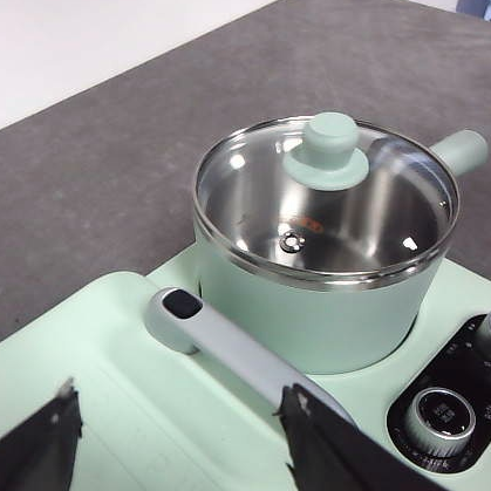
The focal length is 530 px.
Q1. How far the fingers are from the flat griddle cover @ 140,451? Write numbers in words.
A1. Seventeen centimetres

Q2. Relative to the gripper, how far over to the left or right is the small steamer @ 315,316? Write numbers in words.
A2. Seven centimetres right

Q3. how far forward must the claw go to be level with the small steamer @ 315,316
Write numbers in words.
A3. Sixteen centimetres

